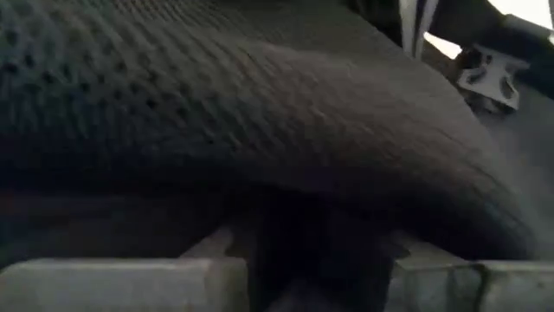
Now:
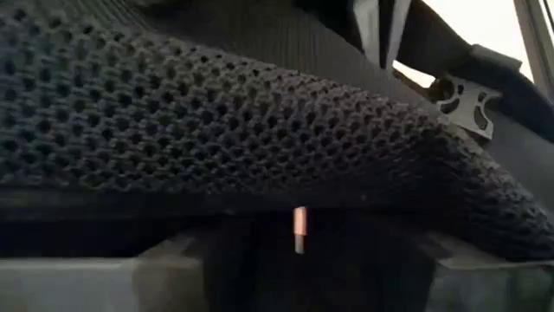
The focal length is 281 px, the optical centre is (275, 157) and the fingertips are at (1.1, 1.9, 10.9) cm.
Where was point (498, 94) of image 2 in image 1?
[525, 66]
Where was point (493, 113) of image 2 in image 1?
[521, 84]
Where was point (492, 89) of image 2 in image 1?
[520, 60]
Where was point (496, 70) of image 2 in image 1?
[525, 41]
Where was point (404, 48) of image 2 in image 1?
[437, 20]
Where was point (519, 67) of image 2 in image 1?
[549, 35]
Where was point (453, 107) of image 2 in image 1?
[479, 77]
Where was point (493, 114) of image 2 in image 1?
[520, 85]
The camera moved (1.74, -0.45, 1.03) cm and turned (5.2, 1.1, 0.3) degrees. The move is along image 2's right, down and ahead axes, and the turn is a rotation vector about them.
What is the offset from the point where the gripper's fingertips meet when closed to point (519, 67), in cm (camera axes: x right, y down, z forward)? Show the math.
Match in image 1: (549, 35)
Lens distortion: small, but the shift is too small to rely on once the turn is undone
Estimated depth: about 13.9 cm
Right of the camera = (x - centre x) * depth / focal length = (519 - 275) * 13.9 / 281 = 12.1 cm
Down from the camera = (y - centre y) * depth / focal length = (67 - 157) * 13.9 / 281 = -4.5 cm
Offset = (right, down, depth) - fingertips = (12.1, -4.5, 13.9) - (1.1, 1.9, 10.9) = (11.0, -6.4, 3.0) cm
Between the fingers? no
